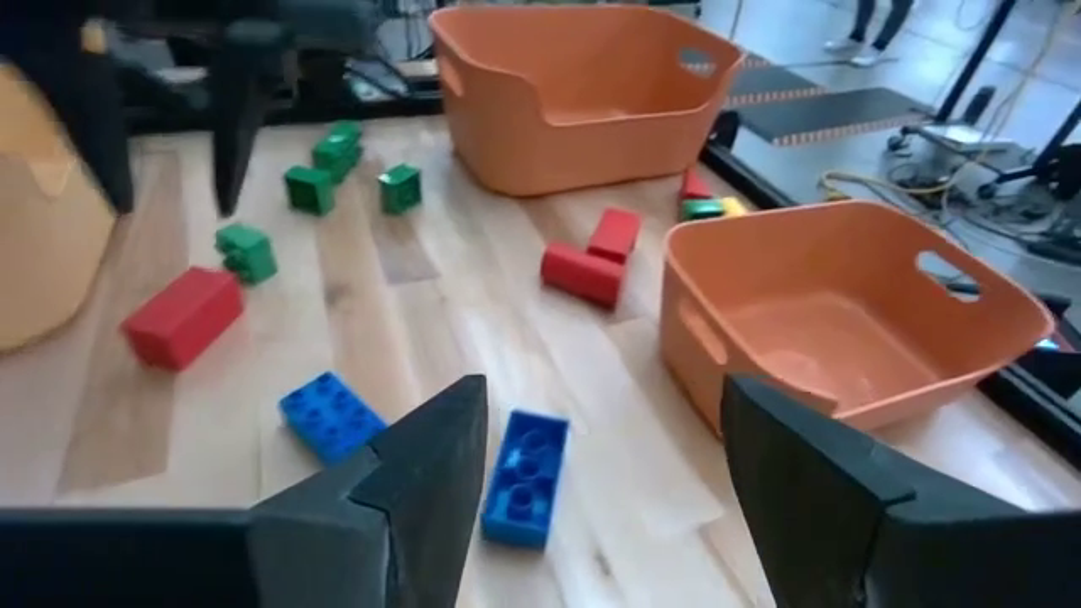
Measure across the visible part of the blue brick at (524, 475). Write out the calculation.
Real span ~ 6.7 cm
Opposite edges: (511, 546), (537, 414)
Span in pixels = sqrt((537 - 511)**2 + (546 - 414)**2) = 135 px
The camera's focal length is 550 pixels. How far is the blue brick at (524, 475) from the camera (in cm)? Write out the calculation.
Distance from the camera = focal length * real span / span in pixels = 550 * 6.7 / 135 = 27.3 cm
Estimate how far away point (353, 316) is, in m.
0.37
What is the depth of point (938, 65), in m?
4.00
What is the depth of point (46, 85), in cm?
21.4
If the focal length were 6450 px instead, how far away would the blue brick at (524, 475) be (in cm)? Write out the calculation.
Distance from the camera = focal length * real span / span in pixels = 6450 * 6.7 / 135 = 320.1 cm
